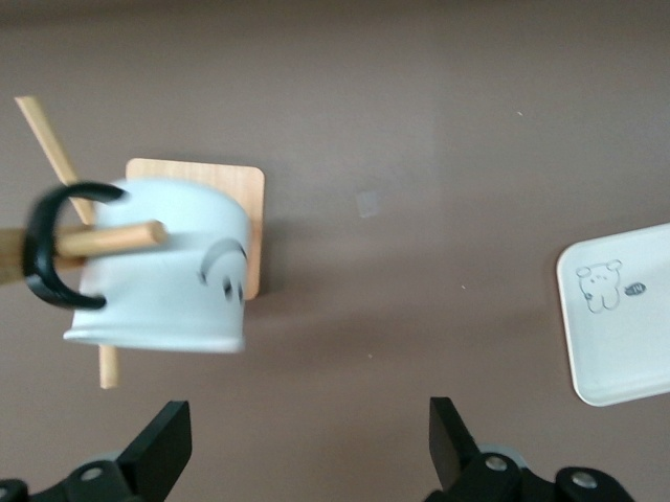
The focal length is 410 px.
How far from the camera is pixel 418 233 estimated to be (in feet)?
1.641

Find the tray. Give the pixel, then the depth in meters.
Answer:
(618, 314), 0.518 meters

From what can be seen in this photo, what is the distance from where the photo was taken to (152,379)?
1.650ft

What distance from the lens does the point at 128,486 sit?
99 mm

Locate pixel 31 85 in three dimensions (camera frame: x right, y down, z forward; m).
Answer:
(-0.354, -0.197, 0.465)

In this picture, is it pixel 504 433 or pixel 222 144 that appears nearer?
pixel 222 144

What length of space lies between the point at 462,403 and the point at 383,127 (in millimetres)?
363

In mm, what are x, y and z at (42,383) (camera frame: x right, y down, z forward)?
(-366, 158, 498)

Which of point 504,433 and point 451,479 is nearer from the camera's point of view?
point 451,479

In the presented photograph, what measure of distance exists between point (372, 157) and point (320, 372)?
10.80 inches

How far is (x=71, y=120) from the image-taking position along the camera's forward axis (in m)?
0.471

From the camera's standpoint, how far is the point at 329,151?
19.15 inches

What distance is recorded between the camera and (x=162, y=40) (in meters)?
0.467

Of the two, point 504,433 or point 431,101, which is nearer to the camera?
point 431,101

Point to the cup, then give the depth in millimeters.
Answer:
(162, 267), 191 millimeters

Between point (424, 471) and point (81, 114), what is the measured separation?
61.3 cm

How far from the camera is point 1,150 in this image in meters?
0.471

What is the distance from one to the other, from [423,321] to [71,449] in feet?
1.545

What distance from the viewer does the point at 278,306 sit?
50.1cm
